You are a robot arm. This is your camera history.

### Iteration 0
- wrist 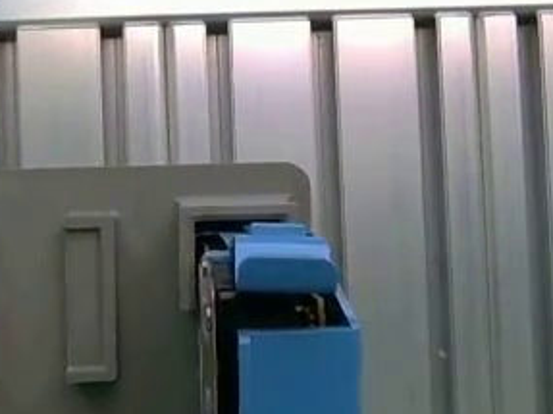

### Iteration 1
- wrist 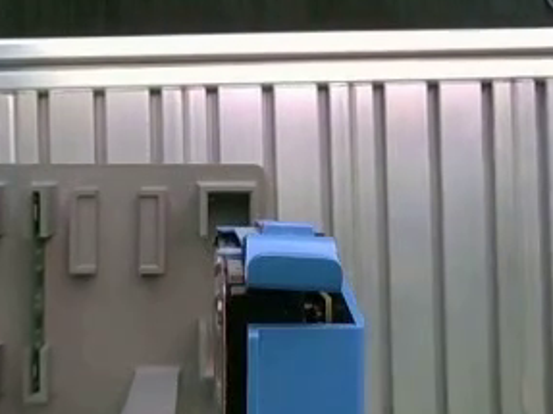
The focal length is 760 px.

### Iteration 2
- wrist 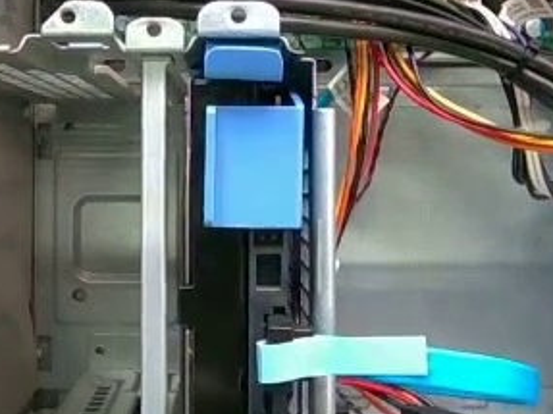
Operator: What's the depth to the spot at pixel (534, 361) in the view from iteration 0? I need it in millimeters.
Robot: Its depth is about 300 millimetres.
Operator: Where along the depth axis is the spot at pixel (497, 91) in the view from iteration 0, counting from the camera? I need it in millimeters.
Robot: Around 295 millimetres.

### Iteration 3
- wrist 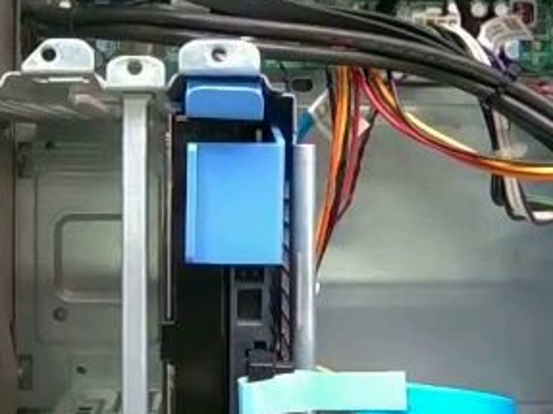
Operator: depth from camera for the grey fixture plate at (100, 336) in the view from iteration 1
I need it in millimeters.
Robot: Around 526 millimetres.
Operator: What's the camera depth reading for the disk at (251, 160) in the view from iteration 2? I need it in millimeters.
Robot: Roughly 163 millimetres from the viewpoint.
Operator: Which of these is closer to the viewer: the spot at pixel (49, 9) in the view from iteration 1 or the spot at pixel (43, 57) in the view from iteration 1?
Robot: The spot at pixel (43, 57) in the view from iteration 1.
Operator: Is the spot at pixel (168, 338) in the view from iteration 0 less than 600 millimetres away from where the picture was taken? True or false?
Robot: True
